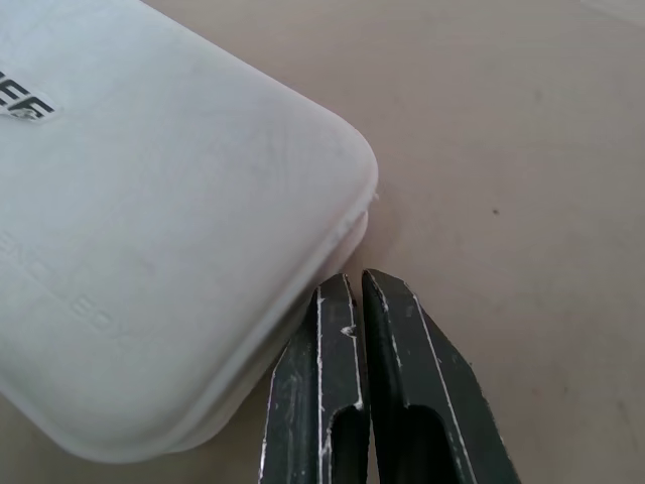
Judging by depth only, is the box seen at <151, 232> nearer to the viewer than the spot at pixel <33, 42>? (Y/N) Y
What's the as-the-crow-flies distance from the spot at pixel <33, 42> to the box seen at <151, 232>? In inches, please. 2.9 inches
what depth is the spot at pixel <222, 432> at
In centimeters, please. 8.8 centimeters
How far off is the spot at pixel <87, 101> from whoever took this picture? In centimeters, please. 10.1 centimeters
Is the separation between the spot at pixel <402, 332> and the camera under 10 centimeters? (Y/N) Y
